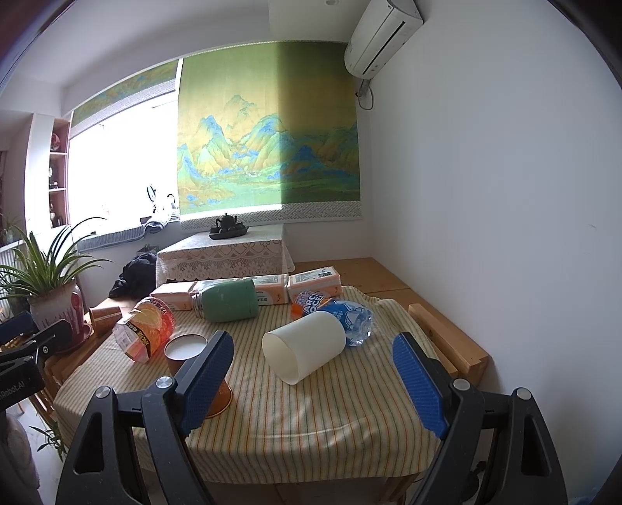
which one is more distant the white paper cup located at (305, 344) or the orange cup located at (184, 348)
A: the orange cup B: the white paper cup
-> B
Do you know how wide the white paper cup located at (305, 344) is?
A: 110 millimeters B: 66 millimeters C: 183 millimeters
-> B
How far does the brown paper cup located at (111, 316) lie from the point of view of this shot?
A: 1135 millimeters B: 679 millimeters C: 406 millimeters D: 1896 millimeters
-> C
